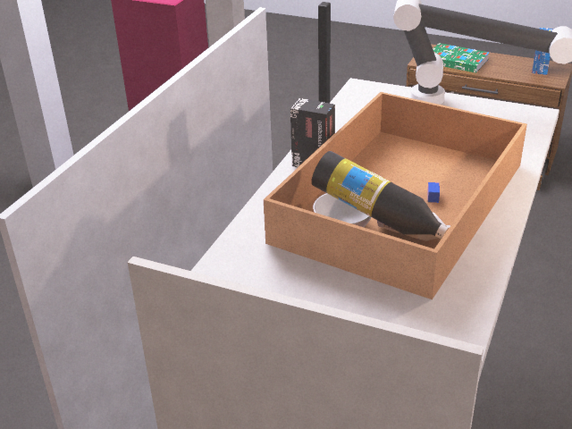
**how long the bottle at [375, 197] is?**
0.31 metres

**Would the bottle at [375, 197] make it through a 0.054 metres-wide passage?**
No

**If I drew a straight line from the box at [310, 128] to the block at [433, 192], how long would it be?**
0.35 metres

